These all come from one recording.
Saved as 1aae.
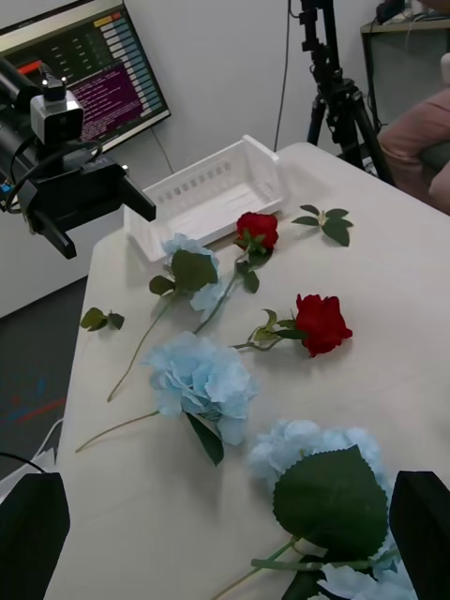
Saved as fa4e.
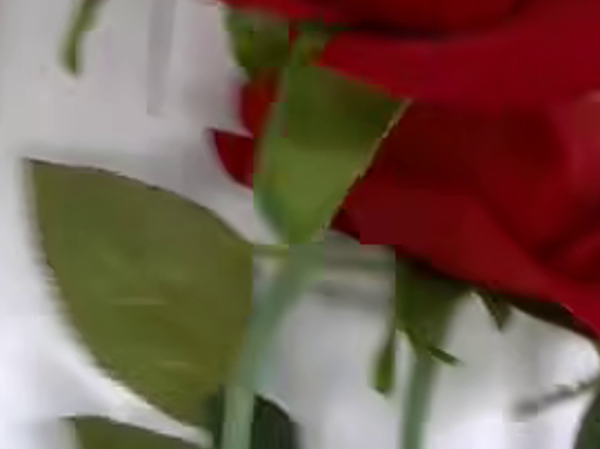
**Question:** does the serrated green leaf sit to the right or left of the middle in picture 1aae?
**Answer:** Right.

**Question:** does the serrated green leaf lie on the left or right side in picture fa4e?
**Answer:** Left.

